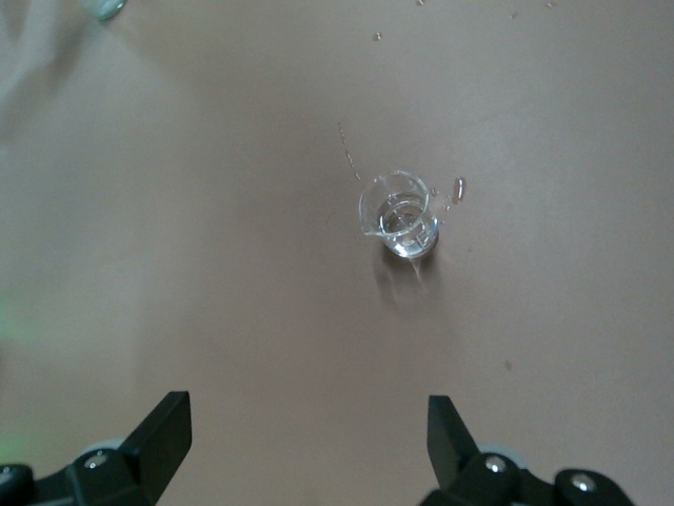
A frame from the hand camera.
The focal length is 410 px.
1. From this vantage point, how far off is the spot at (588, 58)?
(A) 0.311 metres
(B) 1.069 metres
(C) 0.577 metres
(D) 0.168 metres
A
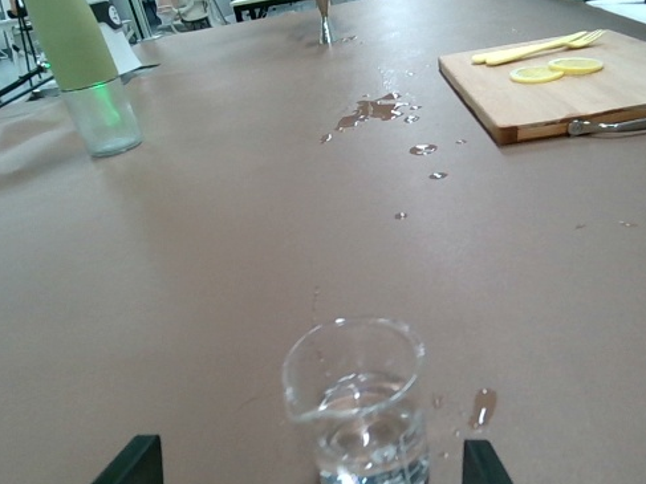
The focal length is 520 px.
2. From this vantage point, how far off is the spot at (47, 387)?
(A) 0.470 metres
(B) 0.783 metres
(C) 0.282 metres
C
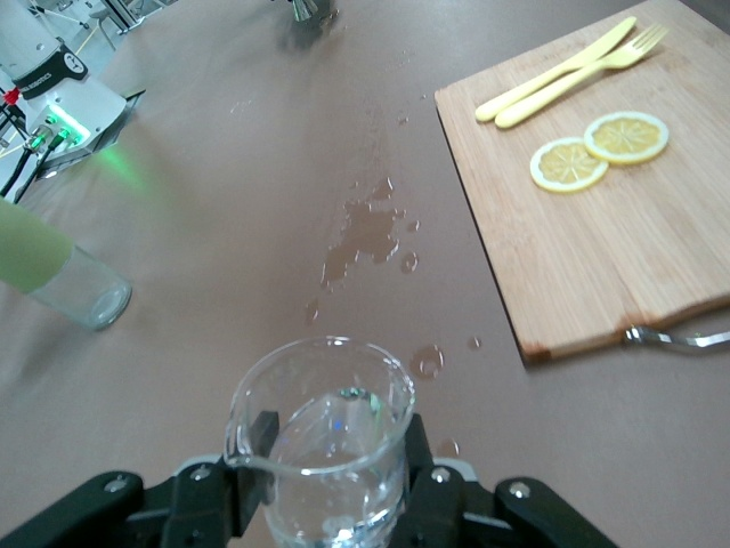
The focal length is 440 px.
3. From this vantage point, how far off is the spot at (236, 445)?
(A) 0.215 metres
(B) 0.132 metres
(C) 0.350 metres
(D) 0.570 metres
B
